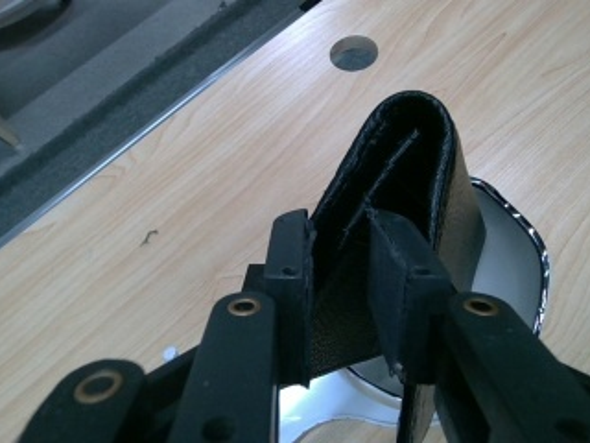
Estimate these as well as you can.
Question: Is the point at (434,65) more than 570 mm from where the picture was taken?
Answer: No

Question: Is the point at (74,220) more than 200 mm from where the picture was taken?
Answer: Yes

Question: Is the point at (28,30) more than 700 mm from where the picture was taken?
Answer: Yes

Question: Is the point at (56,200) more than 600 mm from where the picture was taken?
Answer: Yes

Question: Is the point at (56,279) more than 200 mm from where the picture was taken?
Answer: Yes

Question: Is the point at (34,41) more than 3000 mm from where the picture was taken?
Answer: No

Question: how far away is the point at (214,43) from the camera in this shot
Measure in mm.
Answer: Estimated at 1326 mm.

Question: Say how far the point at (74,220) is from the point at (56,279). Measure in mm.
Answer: 57 mm

